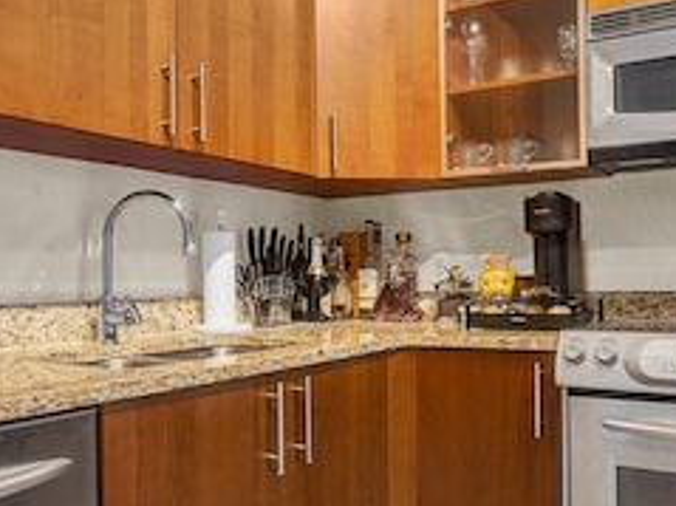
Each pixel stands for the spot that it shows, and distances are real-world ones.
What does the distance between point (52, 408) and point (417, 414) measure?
1164 mm

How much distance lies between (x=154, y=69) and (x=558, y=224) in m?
1.29

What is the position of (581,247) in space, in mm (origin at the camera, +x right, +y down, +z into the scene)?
(800, -14, 2459)

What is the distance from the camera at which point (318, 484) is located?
170 cm

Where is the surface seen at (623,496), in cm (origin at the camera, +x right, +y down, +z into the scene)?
(68, 59, 176)

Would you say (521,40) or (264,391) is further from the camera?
(521,40)

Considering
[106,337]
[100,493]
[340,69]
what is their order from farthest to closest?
[340,69]
[106,337]
[100,493]

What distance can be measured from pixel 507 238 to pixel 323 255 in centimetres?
67

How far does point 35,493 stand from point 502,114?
189 centimetres

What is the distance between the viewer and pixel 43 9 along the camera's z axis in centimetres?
146

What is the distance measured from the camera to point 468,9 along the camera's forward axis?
8.05 ft

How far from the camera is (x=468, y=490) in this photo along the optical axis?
1.96m

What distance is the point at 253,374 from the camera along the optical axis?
4.83 ft

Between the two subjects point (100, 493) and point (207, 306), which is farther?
point (207, 306)

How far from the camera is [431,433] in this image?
6.61ft

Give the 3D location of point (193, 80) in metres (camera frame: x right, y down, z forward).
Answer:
(-0.37, -0.43, 1.84)

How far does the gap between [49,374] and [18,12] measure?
0.70 m

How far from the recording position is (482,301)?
2.30 metres

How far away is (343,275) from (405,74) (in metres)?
0.77

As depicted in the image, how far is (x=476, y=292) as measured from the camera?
8.43ft

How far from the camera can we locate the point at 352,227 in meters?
2.89

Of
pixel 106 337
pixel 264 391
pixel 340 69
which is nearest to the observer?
pixel 264 391

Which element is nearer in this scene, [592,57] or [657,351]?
[657,351]
